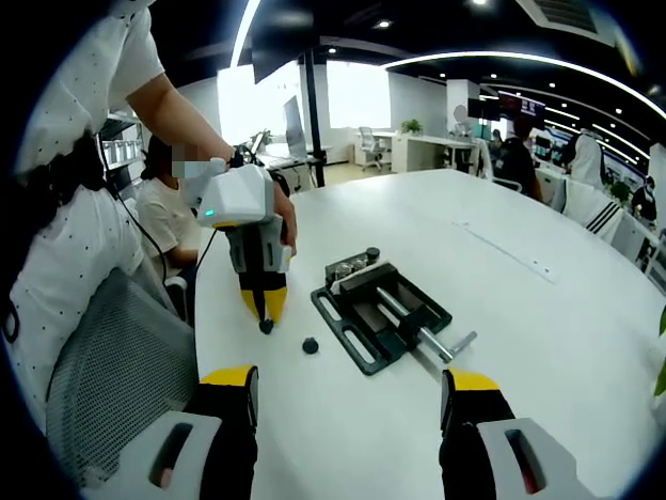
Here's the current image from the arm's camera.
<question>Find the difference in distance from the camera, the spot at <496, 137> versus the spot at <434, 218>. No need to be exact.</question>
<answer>Approximately 1711 mm</answer>
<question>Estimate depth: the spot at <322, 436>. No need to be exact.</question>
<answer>Approximately 158 mm</answer>
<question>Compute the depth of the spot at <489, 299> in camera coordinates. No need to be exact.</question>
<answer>Approximately 271 mm</answer>
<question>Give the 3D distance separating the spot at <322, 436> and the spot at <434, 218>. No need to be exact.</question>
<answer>Approximately 499 mm</answer>
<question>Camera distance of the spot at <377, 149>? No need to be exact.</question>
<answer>Approximately 3498 mm</answer>
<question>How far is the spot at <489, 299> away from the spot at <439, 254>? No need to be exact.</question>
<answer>Approximately 130 mm</answer>
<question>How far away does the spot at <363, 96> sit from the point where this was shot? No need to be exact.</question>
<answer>Approximately 3623 mm</answer>
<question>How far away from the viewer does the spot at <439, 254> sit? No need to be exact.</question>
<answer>Approximately 378 mm</answer>
